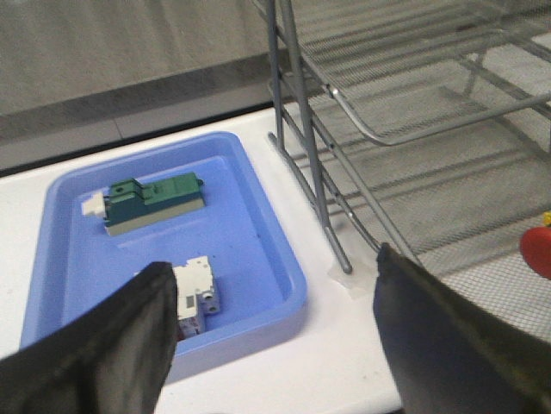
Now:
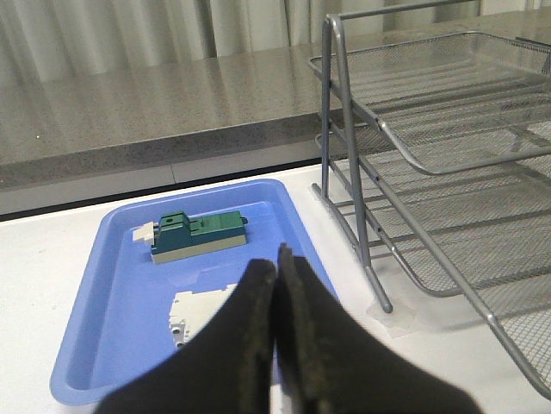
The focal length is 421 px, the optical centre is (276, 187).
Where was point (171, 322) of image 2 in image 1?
hidden
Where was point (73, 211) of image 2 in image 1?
[15, 178]
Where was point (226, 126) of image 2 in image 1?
[171, 72]
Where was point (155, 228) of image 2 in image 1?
[105, 198]
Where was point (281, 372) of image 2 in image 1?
on the gripper
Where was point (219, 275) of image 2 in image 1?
[179, 245]
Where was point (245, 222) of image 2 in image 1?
[201, 184]
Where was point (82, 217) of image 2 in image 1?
[25, 185]
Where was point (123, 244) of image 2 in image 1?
[74, 214]
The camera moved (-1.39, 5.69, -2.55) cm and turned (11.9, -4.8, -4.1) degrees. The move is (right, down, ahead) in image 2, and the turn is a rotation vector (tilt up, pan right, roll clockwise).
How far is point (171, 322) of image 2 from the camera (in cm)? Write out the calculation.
Same point in image 1: hidden, so can't triangulate
Estimated depth: about 39.9 cm
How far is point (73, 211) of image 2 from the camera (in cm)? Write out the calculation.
Same point in image 1: (15, 178)
Lens distortion: small
Corrected for the turn = (15, 178) rotated by (-11.9, 4.8, 4.1) degrees = (57, 248)
Shift in y = 248 - 211 = 37 px
Pixels from centre = 248 - 187 = 61 px
Depth = (focal length * move down - pixels from centre * move ahead) / shift = (421 * 5.69 - 61 * (-2.55)) / 37 = (2395.49 - (-155.55)) / 37 = 2551.04 / 37 = 68.9 cm
